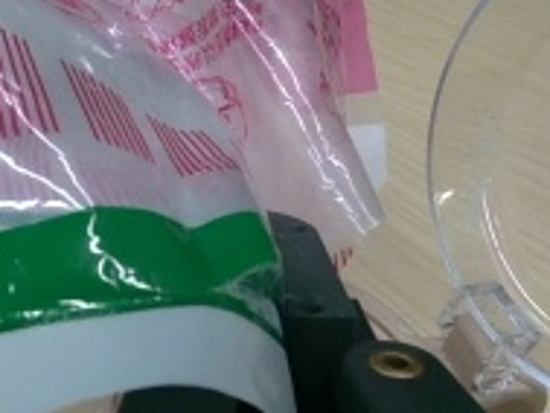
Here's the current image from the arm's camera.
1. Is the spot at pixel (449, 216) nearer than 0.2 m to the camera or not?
Yep
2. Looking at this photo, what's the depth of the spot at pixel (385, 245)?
Roughly 0.299 m
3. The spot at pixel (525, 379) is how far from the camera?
Roughly 0.146 m
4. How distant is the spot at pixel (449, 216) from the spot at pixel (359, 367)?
Roughly 0.078 m
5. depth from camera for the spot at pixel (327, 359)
Roughly 0.082 m
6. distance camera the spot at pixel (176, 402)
Roughly 0.068 m
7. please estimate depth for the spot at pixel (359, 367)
Roughly 0.074 m
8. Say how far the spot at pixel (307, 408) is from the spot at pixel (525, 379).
Roughly 0.084 m
